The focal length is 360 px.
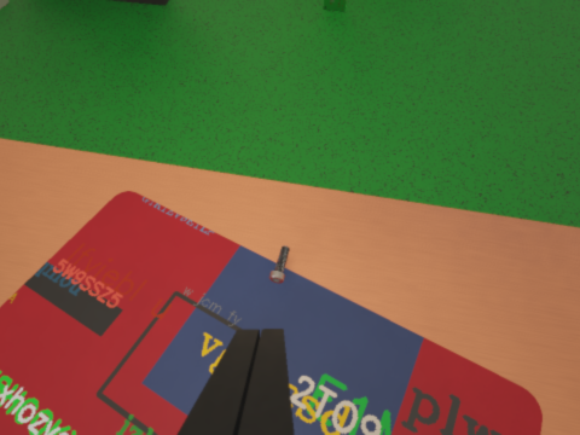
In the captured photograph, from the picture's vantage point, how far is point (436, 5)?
191.8cm

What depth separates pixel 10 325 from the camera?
21.0 centimetres

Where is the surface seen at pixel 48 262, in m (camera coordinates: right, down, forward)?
(-0.160, 0.030, 0.233)

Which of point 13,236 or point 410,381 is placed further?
point 13,236

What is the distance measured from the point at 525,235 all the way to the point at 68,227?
0.317 metres

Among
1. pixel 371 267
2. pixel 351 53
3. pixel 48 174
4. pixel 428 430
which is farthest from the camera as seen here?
pixel 351 53

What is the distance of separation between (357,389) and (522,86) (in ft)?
5.747

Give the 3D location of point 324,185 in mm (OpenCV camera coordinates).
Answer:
(115, -109, 1220)

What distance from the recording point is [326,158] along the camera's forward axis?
4.231 ft

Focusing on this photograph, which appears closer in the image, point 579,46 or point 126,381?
point 126,381

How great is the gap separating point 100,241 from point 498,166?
135.5 cm

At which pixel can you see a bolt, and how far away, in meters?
(279, 266), 0.226 meters

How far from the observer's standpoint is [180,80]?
5.068 feet

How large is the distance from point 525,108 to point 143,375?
1694mm

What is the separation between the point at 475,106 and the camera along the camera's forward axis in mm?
1455

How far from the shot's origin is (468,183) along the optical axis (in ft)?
4.042

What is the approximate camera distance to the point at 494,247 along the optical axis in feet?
0.803

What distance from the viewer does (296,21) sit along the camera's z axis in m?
1.826
